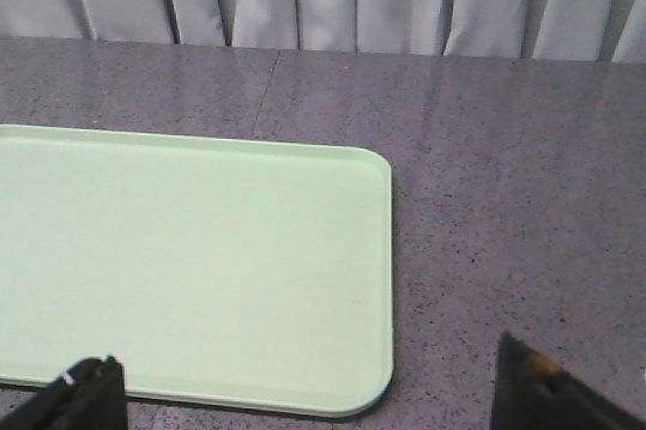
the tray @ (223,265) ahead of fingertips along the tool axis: 27.9 centimeters.
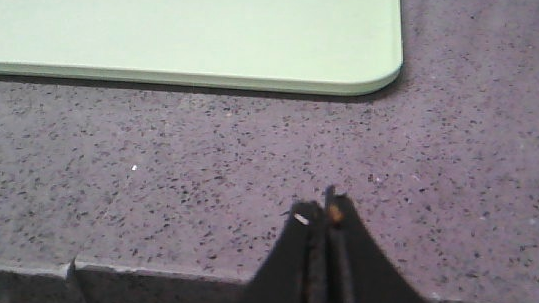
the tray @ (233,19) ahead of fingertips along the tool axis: 28.5 centimeters.
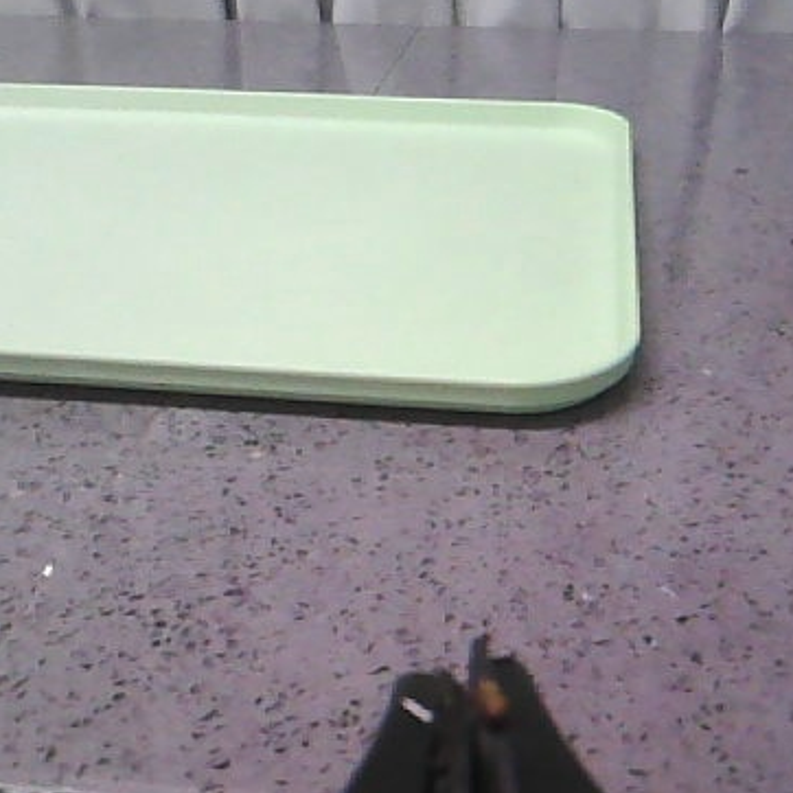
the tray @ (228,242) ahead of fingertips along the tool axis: 28.8 centimeters.
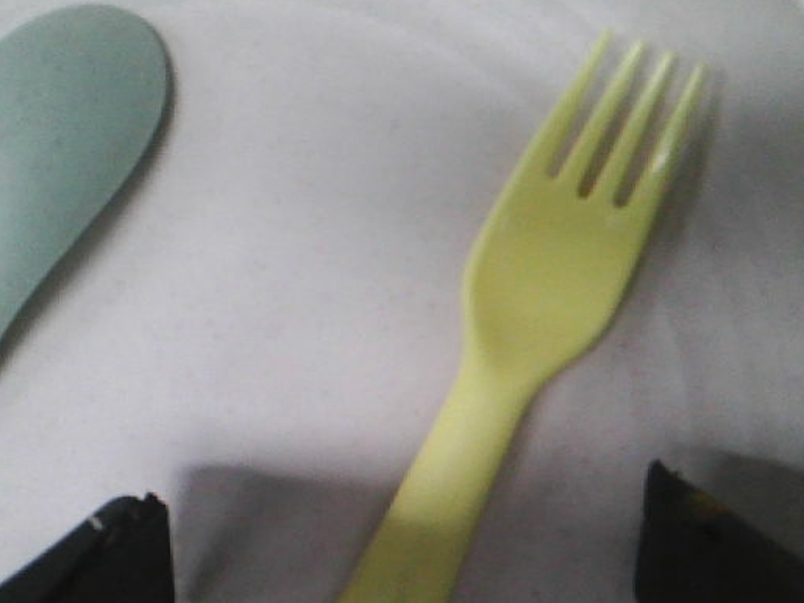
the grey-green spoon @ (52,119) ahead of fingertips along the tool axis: 4.7 centimeters.
